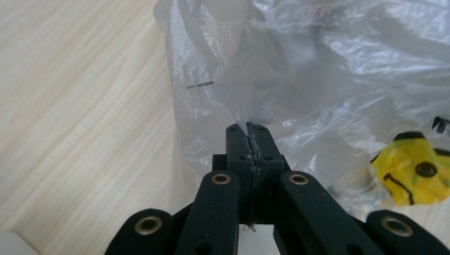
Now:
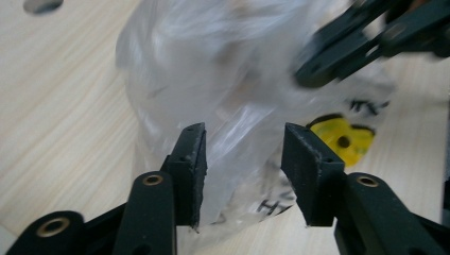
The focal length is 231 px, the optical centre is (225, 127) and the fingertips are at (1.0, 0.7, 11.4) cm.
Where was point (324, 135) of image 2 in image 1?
[395, 157]
